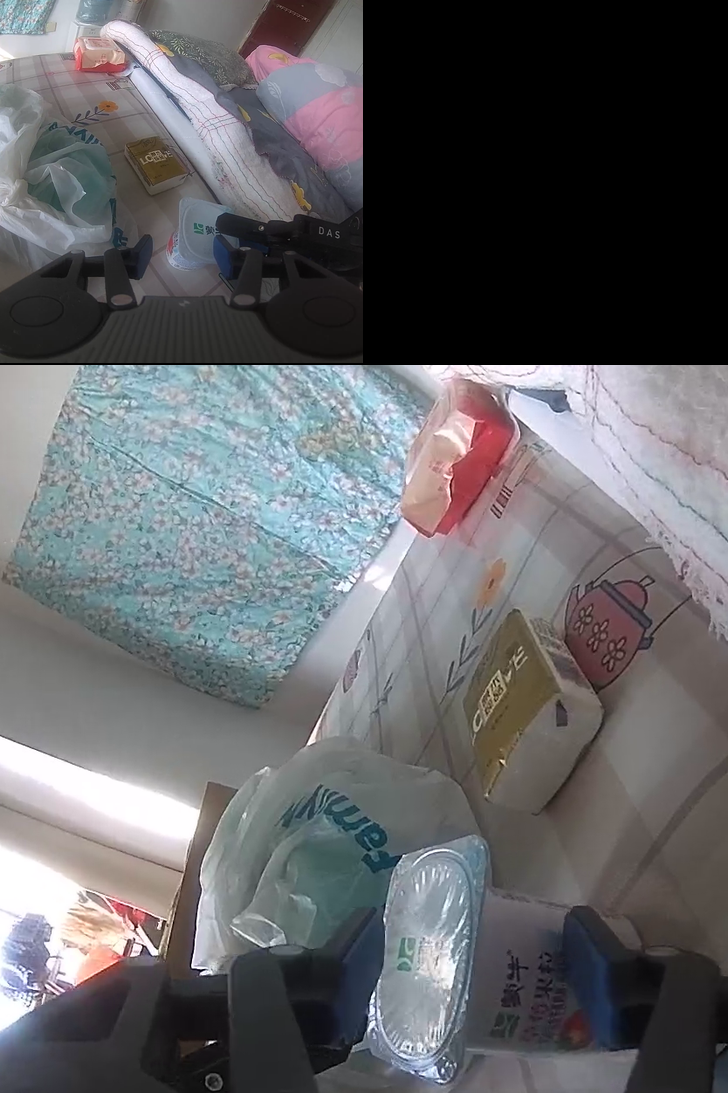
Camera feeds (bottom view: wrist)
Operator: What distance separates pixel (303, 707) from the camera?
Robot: 2.36 metres.
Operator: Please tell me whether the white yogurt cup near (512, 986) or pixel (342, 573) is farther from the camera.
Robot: Pixel (342, 573).
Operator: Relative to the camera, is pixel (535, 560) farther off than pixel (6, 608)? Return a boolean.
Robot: False
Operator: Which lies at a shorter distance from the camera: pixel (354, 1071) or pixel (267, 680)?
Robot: Pixel (354, 1071).
